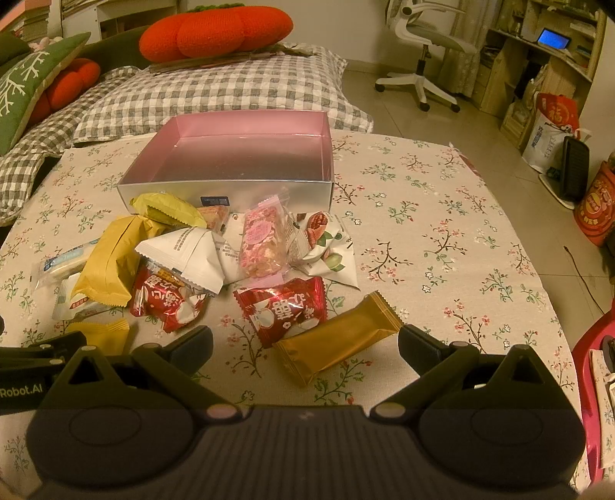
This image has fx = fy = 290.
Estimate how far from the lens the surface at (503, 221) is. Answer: 34.4 cm.
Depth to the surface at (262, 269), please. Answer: 23.1 cm.
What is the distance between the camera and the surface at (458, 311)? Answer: 25.0 cm.
